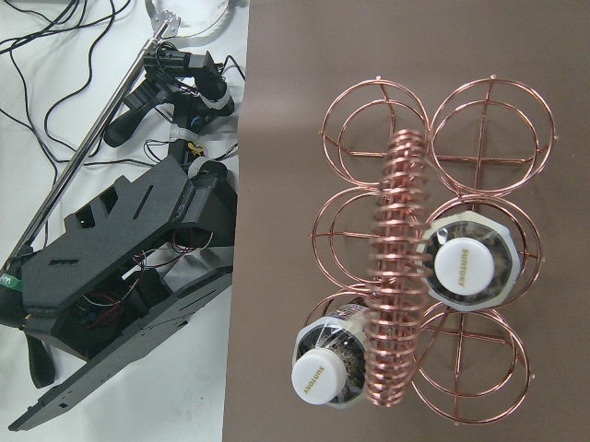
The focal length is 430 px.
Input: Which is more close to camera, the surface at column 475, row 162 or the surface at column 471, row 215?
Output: The nearer one is the surface at column 471, row 215.
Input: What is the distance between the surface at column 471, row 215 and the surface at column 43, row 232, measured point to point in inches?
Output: I'd say 27.0 inches.
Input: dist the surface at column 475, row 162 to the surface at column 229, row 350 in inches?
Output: It's about 13.5 inches.
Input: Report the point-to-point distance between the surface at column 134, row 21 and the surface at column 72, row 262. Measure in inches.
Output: Close to 16.0 inches.
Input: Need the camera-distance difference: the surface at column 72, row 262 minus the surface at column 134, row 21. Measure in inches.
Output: That's about -6.7 inches.
